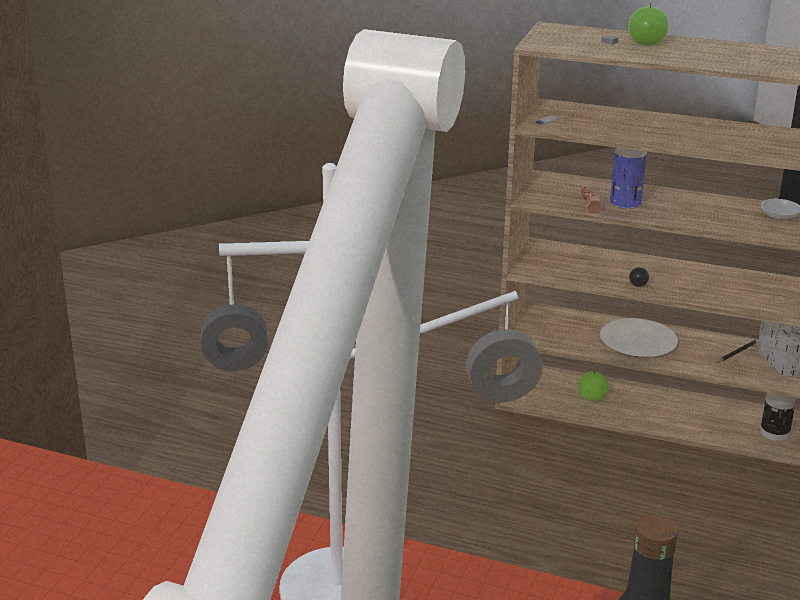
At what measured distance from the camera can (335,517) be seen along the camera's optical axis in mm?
1232

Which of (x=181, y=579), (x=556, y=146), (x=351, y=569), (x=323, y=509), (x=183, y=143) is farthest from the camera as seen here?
(x=556, y=146)

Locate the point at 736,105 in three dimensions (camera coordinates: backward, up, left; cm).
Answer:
(-453.1, 70.3, -121.7)

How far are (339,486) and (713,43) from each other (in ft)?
5.411

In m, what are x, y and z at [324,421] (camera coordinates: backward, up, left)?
(-0.678, -0.066, 0.041)

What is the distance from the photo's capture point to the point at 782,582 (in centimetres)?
238.0

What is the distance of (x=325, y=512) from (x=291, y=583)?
1286 millimetres

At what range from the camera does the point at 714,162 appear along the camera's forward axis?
13.896 feet

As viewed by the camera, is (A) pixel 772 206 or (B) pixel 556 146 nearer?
(A) pixel 772 206

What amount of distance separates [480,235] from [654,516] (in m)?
2.816

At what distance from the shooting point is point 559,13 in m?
4.011

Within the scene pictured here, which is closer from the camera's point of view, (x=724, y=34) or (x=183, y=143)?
(x=183, y=143)

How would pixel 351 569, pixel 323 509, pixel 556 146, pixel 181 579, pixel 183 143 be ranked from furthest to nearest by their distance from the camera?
pixel 556 146 > pixel 183 143 > pixel 323 509 > pixel 181 579 > pixel 351 569

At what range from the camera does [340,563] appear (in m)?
1.261

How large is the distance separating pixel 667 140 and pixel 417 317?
5.881ft

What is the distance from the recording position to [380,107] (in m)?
0.762

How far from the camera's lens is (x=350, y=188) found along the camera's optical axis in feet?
2.406

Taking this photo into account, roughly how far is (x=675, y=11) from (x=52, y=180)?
83.82 inches

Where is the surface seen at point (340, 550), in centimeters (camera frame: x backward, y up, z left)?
(-125.4, -25.1, 6.0)

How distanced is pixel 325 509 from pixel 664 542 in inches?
67.68

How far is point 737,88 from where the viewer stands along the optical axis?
449.7cm

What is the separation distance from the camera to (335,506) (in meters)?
1.225
